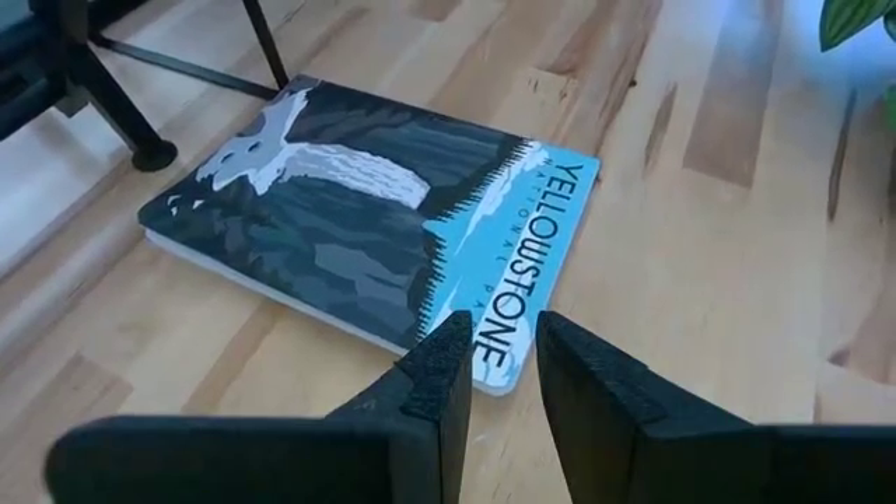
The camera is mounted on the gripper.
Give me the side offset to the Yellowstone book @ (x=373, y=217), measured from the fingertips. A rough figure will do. left: 5 cm
